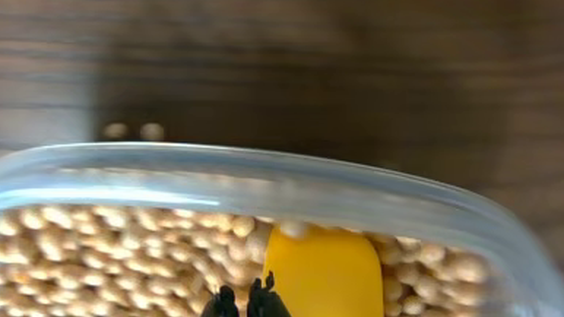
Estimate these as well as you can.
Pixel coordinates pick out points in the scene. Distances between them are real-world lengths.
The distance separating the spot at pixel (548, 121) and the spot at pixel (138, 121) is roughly 14.4 cm.
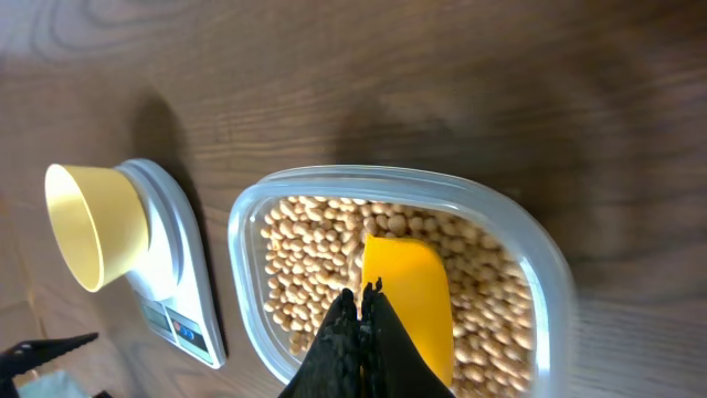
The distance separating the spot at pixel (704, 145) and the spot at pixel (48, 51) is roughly 66.3 cm.
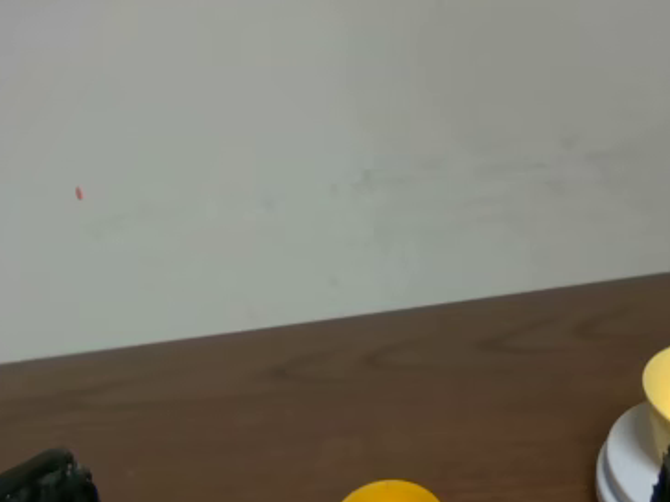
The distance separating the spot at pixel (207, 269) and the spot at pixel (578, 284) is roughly 40.0 cm.
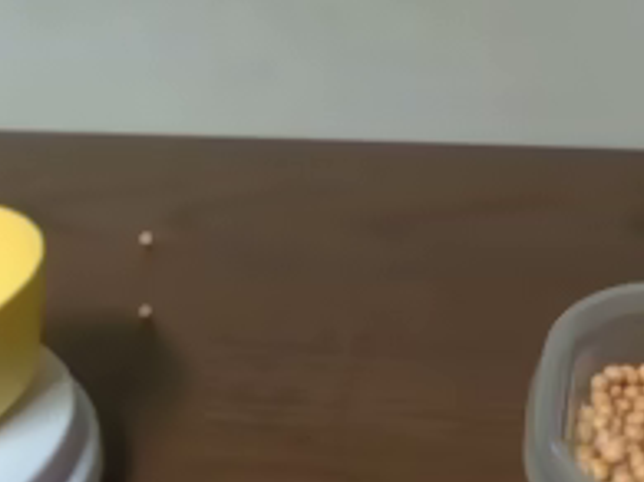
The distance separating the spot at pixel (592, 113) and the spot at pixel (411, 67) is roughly 10.6 cm.
